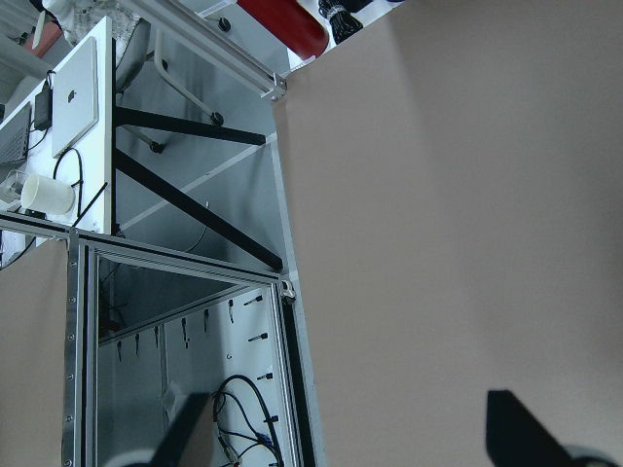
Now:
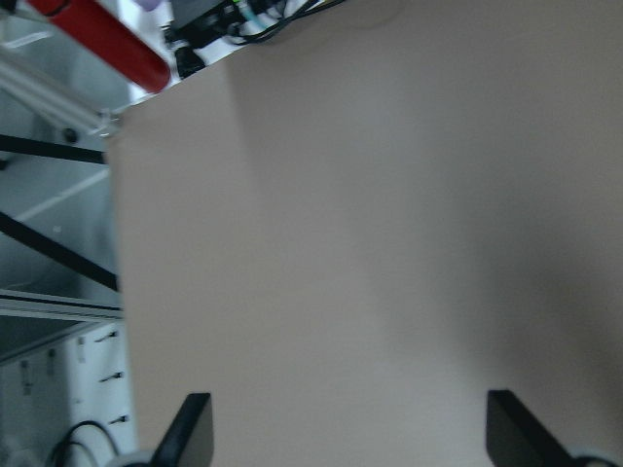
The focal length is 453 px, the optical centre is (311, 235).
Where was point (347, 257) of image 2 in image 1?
[439, 231]
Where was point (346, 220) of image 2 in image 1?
[437, 194]
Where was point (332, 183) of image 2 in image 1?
[422, 157]
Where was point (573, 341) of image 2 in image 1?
out of view
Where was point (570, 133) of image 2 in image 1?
out of view
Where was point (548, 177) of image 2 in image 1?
out of view
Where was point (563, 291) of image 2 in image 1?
out of view
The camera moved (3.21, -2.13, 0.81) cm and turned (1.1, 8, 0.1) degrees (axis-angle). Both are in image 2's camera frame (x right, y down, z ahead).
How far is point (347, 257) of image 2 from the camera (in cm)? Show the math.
Same point in image 1: (439, 231)
Lens distortion: small
With the camera's turn undone = (439, 231) rotated by (-1.1, -8, -0.1) degrees = (373, 240)
Disparity in x = 373 − 347 = 26 px
Pixels from centre = 373 − 311 = 62 px
Depth = (focal length × move right − pixels from centre × move ahead) / disparity = (453 × 3.21 − 62 × 0.81) / 26 = (1454.13 − 50.22) / 26 = 1403.91 / 26 = 54.0 cm
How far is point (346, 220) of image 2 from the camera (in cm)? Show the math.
Same point in image 1: (437, 194)
Lens distortion: small
With the camera's turn undone = (437, 194) rotated by (-1.1, -8, -0.1) degrees = (371, 204)
Disparity in x = 371 − 346 = 25 px
Pixels from centre = 371 − 311 = 60 px
Depth = (focal length × move right − pixels from centre × move ahead) / disparity = (453 × 3.21 − 60 × 0.81) / 25 = (1454.13 − 48.6) / 25 = 1405.53 / 25 = 56.2 cm
